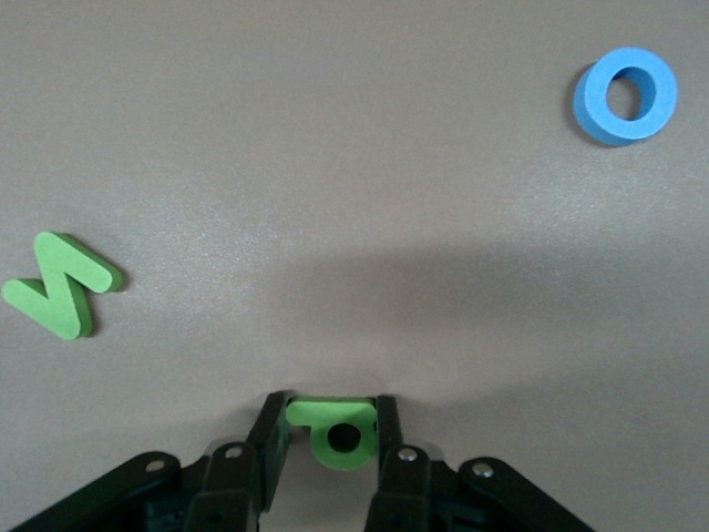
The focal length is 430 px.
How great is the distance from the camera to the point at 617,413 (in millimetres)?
158

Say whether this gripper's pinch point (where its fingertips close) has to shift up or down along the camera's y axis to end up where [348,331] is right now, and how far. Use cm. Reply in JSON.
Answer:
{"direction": "up", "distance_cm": 4.0}

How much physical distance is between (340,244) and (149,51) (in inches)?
3.95

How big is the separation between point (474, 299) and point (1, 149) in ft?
0.600

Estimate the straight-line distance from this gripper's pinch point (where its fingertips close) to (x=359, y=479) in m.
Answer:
0.019

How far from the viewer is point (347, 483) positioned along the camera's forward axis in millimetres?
158

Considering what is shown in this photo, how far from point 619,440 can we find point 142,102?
217mm

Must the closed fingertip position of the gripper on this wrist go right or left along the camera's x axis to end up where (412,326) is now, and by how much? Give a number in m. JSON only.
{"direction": "right", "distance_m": 0.030}

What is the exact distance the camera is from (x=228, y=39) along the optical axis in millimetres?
157

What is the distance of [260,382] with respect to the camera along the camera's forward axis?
0.519 ft

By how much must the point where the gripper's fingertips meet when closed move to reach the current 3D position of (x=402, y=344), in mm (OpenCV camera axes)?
(27, -35, -6)

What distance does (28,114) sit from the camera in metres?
0.157

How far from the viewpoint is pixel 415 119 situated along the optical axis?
15.7 centimetres

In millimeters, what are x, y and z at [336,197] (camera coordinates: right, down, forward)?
(-8, -27, 157)

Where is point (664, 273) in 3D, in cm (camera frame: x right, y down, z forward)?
(11.4, 0.1, 15.8)

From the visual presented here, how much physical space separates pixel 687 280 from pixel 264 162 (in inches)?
6.40

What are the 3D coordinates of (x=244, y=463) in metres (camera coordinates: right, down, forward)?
(-0.031, 0.052, 0.116)

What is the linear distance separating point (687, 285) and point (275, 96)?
16.8 centimetres

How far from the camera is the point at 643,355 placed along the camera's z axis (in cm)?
15.8

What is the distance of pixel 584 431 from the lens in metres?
0.158

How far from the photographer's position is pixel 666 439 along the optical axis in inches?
6.24

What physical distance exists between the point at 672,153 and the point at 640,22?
4.9cm
